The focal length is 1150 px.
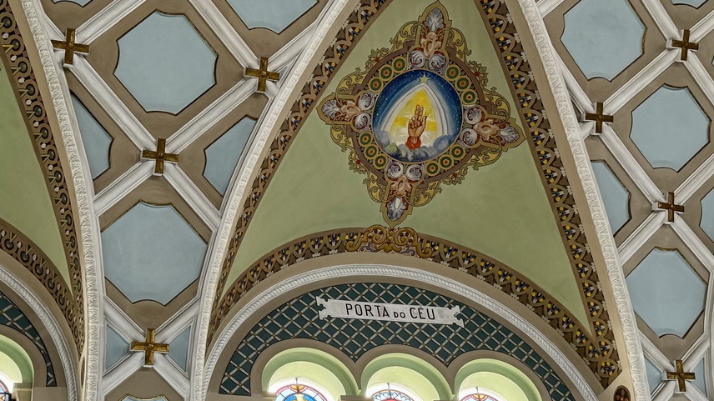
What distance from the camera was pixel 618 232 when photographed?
1094 centimetres

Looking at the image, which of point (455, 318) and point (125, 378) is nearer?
point (125, 378)

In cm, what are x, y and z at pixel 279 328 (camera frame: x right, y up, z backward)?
(-70, -117, -1044)

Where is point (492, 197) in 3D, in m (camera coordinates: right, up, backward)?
(1.31, 0.03, -11.12)

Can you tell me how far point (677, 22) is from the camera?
1073cm

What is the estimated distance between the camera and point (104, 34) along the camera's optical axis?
9.40 metres

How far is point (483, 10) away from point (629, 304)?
3035mm

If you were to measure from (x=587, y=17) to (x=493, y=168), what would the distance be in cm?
165

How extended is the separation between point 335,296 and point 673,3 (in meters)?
4.16

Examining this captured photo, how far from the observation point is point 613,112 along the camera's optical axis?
10710 millimetres

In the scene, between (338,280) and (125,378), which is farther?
(338,280)

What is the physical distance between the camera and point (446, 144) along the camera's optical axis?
10892 millimetres

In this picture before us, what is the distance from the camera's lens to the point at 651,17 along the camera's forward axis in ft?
34.8

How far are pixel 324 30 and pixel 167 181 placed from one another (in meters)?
1.85

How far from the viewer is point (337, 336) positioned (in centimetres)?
1053

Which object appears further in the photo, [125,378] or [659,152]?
[659,152]

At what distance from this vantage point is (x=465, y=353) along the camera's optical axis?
35.3 ft

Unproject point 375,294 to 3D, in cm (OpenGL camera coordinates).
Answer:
(18, -91, -1108)

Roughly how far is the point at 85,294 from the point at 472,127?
390 centimetres

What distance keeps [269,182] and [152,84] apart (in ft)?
4.49

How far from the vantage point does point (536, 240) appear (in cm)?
1113
